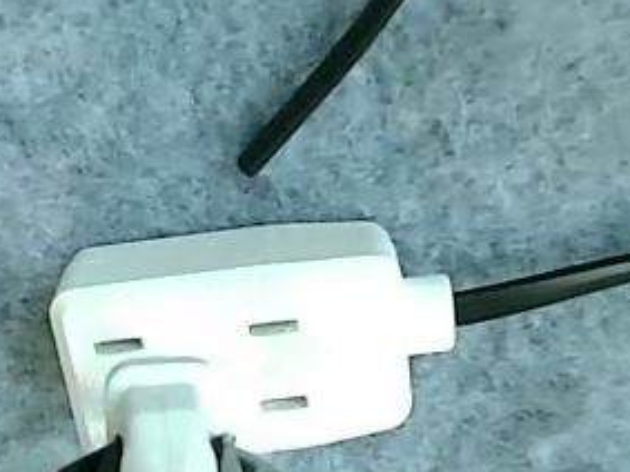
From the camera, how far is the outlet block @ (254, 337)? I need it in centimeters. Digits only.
14
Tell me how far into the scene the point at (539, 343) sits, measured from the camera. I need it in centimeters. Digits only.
16
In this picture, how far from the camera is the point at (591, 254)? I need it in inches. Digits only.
6
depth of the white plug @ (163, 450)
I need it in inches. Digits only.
5
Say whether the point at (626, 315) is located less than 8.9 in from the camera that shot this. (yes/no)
yes
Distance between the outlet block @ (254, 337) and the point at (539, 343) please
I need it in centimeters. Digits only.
5
